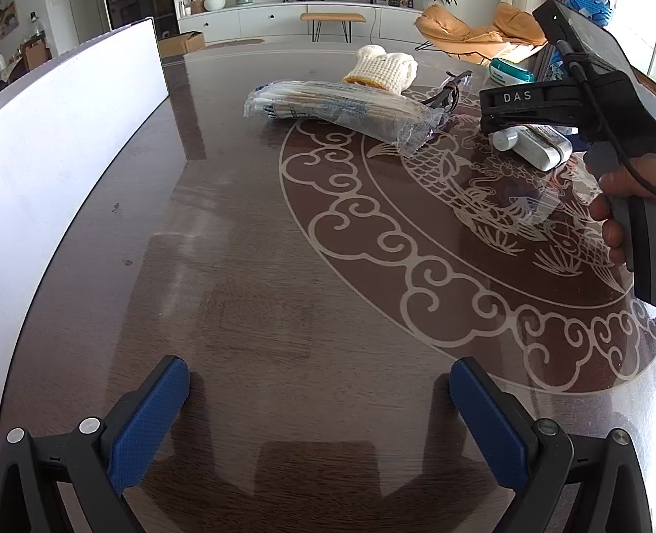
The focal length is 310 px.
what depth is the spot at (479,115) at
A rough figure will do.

264 mm

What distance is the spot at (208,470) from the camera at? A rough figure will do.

92 mm

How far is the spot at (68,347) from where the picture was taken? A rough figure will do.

114 mm

